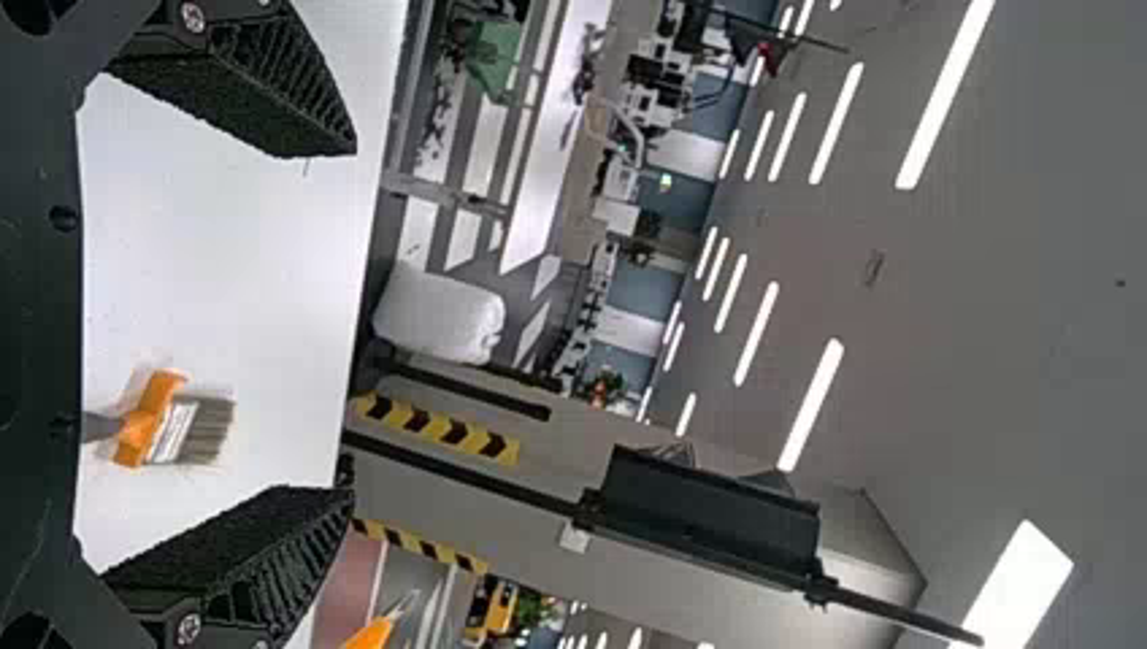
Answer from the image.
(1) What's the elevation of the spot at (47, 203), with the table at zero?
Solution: around 18.3 cm
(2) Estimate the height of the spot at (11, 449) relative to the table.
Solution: around 19.3 cm
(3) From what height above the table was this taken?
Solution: around 28.1 cm
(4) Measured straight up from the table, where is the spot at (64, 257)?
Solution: around 18.7 cm
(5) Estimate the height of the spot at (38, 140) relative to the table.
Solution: around 18.0 cm
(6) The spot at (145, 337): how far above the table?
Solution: around 0.0 cm
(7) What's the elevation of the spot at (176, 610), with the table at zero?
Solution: around 20.5 cm
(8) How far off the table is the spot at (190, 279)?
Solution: around 0.0 cm
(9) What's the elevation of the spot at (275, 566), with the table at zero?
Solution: around 21.0 cm
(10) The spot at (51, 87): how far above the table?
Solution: around 18.0 cm
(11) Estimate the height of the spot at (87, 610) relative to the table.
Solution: around 20.9 cm
